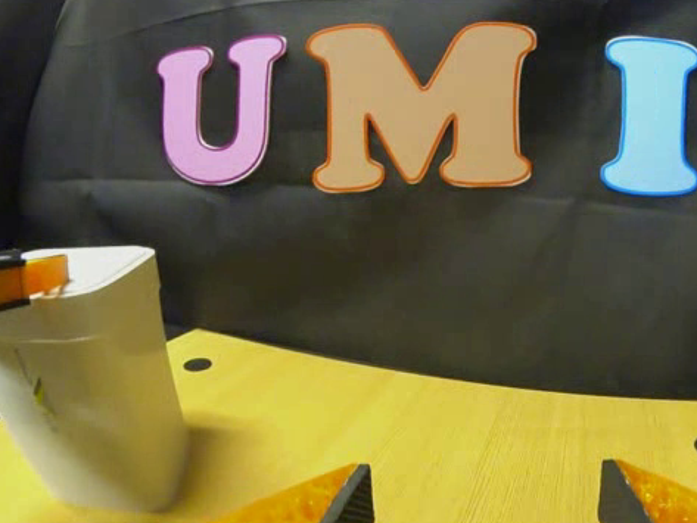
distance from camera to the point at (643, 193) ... 66.4 cm
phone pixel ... No phone in view
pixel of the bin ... (84, 383)
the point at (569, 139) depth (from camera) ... 68.5 cm
